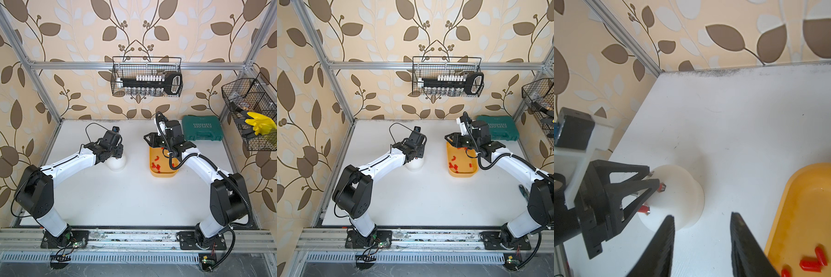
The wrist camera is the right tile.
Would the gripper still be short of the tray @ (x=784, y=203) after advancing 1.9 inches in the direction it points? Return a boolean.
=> true
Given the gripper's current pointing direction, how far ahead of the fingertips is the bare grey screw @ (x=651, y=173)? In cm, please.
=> 16.5 centimeters
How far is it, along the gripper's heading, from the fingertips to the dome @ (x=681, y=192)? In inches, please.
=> 5.6 inches
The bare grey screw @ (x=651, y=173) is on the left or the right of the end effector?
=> left
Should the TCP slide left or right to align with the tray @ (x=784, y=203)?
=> right
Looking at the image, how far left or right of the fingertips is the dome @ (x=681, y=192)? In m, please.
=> left 0.035 meters
